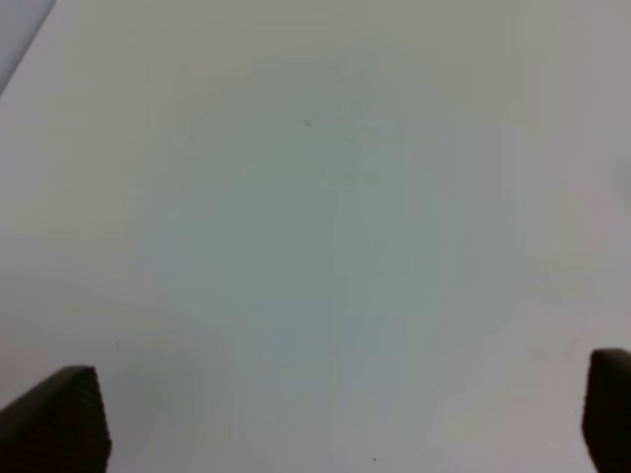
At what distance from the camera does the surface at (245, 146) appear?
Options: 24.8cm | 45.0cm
45.0cm
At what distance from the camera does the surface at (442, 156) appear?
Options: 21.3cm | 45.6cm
45.6cm
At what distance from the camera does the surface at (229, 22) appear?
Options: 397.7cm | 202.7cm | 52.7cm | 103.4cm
52.7cm
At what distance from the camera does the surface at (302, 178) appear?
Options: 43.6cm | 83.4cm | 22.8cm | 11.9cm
43.6cm
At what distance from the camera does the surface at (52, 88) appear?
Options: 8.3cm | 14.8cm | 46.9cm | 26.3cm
46.9cm
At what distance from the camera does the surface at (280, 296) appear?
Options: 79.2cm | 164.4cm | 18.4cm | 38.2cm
38.2cm
